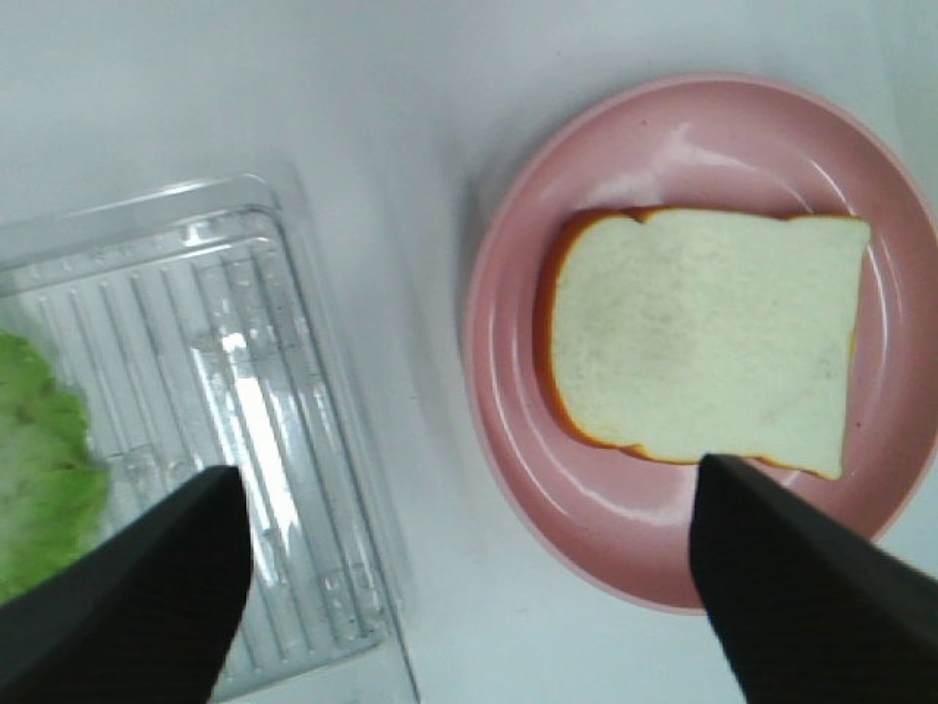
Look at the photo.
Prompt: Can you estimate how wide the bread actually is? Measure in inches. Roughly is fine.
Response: ~5 inches

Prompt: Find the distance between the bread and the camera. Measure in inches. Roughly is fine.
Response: ~11 inches

